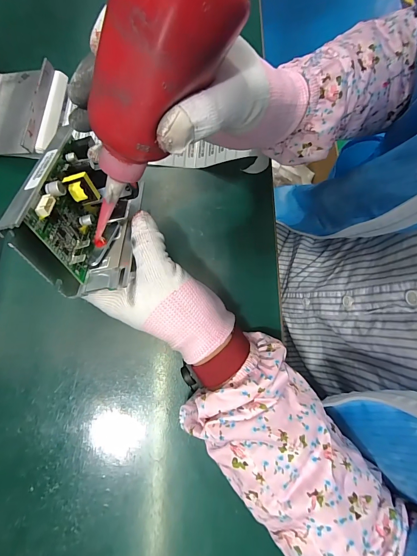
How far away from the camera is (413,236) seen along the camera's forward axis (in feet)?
0.783

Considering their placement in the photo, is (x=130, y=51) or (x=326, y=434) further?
(x=326, y=434)

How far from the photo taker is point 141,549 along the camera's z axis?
262 millimetres

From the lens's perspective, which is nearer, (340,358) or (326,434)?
(326,434)

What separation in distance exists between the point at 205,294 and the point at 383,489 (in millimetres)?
186

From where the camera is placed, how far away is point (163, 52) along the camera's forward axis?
5.09 inches

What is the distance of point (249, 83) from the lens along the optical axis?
18.1 centimetres

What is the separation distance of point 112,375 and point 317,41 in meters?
2.672

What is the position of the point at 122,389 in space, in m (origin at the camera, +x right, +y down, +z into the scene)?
(-0.081, 0.103, 0.286)

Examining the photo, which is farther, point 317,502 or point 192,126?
point 317,502

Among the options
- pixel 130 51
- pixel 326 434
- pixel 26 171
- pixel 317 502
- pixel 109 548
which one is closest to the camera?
pixel 130 51

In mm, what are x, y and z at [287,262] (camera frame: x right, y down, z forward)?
(117, -25, 471)

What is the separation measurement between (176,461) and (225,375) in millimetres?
109

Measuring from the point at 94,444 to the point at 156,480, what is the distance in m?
0.062

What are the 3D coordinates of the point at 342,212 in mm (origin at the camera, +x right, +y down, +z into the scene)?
(141, -71, 333)

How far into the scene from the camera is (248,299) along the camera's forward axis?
31.0 cm

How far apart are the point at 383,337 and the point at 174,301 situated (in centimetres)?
17.2

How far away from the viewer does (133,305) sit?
0.225 metres

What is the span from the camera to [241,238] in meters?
0.321

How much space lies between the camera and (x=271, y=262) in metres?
0.318

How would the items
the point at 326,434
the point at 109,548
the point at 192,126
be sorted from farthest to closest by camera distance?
the point at 109,548 > the point at 326,434 > the point at 192,126

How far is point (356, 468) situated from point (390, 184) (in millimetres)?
218

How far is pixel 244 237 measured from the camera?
32.1 cm
